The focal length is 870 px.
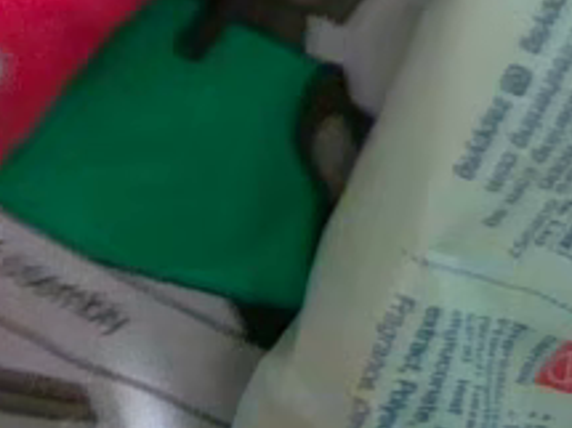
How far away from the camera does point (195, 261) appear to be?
73mm

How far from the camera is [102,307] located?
0.07 metres

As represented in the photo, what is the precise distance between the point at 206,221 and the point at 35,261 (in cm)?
1.4

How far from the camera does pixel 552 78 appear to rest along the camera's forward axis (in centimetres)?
6.8

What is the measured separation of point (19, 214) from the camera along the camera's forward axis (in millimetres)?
69

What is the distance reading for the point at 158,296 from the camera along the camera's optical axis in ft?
0.24

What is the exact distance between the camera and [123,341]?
7.5 cm

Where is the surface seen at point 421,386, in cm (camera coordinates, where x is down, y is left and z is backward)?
(1.5, -1.2, -7.3)

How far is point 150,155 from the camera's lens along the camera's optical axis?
6.9 cm

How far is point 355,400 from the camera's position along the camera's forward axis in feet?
0.24

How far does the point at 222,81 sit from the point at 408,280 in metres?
0.02

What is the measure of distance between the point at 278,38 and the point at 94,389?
0.113 feet

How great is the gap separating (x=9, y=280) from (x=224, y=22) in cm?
2.7

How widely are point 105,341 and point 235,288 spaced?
0.48 inches

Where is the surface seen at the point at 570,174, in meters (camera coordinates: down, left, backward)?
(-0.003, -0.024, -0.071)

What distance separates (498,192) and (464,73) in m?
0.01

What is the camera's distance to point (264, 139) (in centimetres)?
7.1

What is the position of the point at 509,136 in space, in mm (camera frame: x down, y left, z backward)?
(-6, -18, -69)
